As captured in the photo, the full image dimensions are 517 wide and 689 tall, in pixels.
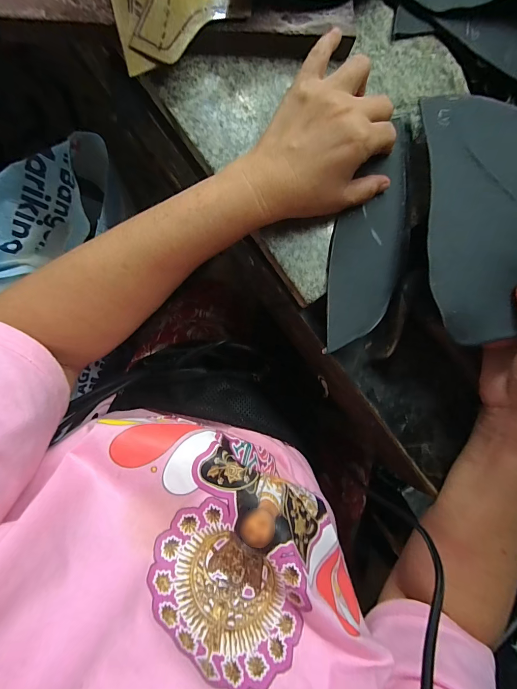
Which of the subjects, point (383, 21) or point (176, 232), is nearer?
point (176, 232)

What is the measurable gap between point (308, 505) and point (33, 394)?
0.675 feet

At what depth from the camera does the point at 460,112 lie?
0.270m

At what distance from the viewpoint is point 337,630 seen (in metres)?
0.195

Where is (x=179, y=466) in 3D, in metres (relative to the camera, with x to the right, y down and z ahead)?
(-0.054, 0.084, 0.218)

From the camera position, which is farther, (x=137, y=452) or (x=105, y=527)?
(x=137, y=452)

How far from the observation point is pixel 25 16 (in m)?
0.227

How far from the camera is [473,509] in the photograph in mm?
265

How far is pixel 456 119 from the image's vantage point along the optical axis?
26.9 cm

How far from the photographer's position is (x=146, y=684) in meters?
0.140

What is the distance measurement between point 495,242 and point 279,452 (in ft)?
0.882

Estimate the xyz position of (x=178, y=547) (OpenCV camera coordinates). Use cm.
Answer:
(-5.2, 13.3, 20.7)

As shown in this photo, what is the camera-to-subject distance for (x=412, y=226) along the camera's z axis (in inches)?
11.39

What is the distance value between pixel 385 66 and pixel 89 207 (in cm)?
37.2

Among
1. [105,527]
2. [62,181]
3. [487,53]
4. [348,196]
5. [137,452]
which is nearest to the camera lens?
[105,527]

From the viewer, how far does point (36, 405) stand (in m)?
0.201

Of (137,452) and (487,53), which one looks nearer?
(137,452)

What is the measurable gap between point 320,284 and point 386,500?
482 mm

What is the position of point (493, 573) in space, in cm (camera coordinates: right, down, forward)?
(19.2, 18.7, 25.8)

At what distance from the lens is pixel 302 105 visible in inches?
8.94

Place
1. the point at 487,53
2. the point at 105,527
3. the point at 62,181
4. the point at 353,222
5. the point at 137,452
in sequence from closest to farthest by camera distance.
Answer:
the point at 105,527 → the point at 137,452 → the point at 353,222 → the point at 487,53 → the point at 62,181

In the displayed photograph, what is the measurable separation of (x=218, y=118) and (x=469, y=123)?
21.2cm

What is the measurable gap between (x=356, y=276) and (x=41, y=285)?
0.244 metres
